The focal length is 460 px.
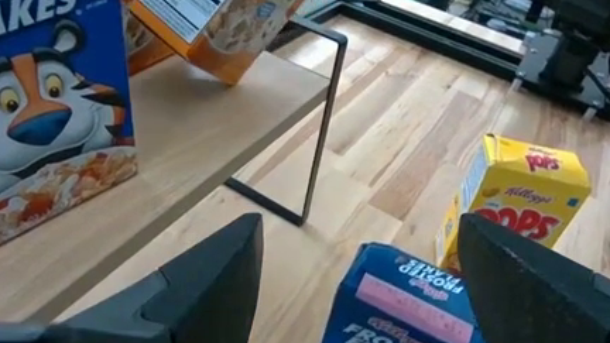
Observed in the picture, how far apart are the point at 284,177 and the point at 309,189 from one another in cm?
7.9

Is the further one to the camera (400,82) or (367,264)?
(400,82)

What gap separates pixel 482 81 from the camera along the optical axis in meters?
0.67

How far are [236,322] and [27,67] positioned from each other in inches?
4.65

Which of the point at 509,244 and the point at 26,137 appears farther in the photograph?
the point at 26,137

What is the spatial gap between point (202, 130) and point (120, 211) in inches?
2.64

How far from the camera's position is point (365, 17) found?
29.81 inches

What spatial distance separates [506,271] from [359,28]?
2.322 ft

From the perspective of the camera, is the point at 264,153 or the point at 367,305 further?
the point at 264,153

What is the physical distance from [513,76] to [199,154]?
589 mm

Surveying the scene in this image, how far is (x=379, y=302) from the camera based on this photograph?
21.3 cm

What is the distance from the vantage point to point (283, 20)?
0.891ft

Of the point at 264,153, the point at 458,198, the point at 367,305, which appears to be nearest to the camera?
the point at 367,305

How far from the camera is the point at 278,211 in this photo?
41.2cm

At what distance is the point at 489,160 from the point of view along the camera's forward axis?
313mm

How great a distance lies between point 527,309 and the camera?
75 millimetres

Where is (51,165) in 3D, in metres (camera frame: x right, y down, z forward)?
(-0.096, -0.002, 0.176)

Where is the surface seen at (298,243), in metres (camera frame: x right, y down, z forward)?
(-0.005, 0.061, 0.391)

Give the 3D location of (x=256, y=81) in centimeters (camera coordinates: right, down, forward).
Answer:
(-3.1, -5.8, 29.4)

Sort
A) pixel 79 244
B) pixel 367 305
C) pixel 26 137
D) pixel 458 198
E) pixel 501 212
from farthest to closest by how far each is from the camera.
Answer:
pixel 458 198, pixel 501 212, pixel 367 305, pixel 79 244, pixel 26 137

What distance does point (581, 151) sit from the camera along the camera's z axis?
0.56 m

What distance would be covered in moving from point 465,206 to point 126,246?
250 mm

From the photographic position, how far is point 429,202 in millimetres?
451
